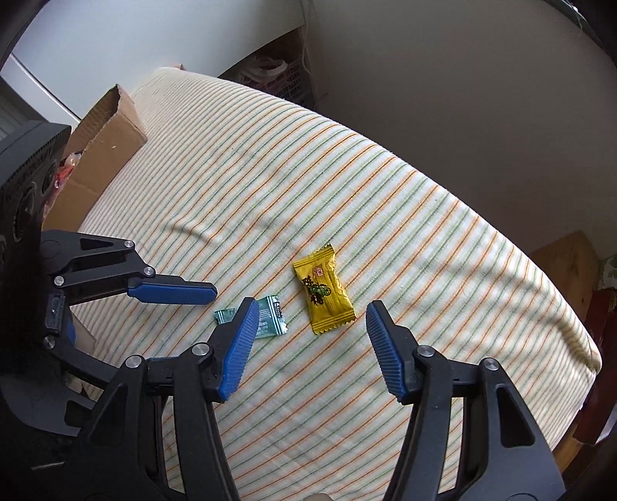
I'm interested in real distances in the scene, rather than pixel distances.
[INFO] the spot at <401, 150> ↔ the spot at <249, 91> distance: 65.0 cm
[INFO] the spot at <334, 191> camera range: 16.4 cm
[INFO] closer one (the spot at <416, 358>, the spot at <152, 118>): the spot at <416, 358>
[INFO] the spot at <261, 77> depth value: 59.4 cm
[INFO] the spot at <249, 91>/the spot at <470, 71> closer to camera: the spot at <249, 91>
